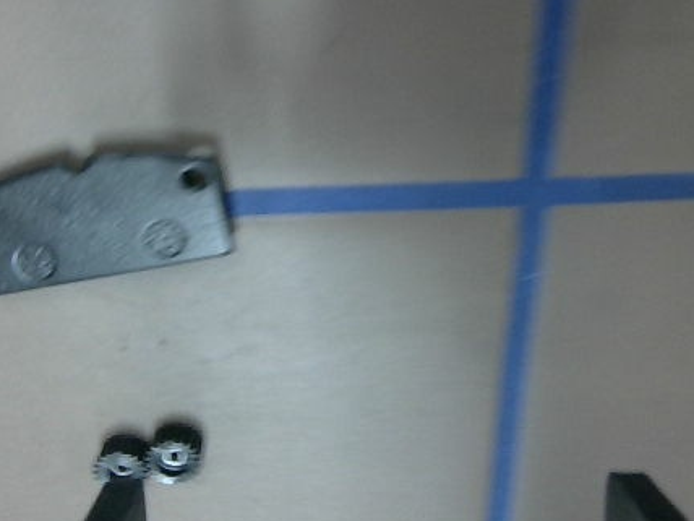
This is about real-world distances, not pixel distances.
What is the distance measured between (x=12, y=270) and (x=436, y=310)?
150 mm

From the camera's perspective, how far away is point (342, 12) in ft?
0.756

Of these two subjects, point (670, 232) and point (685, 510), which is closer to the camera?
point (670, 232)

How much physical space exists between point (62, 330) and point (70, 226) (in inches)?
1.92

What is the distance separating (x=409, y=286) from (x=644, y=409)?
0.362 feet

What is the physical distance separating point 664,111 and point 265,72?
0.132 metres

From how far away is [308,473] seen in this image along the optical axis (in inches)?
12.19

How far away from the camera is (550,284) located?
277 millimetres

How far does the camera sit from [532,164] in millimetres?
256

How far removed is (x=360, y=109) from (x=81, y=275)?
110 millimetres

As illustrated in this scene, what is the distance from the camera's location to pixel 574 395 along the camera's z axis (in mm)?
300

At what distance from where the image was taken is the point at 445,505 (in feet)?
1.053

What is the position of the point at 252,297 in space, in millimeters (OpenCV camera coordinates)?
(-35, 14, 273)

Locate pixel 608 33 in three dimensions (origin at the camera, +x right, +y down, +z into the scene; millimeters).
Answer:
(83, -72, 238)

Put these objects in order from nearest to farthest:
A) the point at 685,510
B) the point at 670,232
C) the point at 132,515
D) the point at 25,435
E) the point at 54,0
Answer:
the point at 132,515
the point at 54,0
the point at 670,232
the point at 25,435
the point at 685,510

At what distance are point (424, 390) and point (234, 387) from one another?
0.240 feet

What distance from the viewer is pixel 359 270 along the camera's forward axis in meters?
0.271

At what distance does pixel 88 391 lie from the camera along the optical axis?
0.287m

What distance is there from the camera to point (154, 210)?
0.803 feet

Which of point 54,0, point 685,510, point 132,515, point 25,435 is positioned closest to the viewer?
point 132,515

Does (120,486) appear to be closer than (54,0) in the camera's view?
Yes

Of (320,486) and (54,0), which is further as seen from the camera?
(320,486)

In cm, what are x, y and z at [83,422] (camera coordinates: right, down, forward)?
(-10.3, 6.3, 29.4)
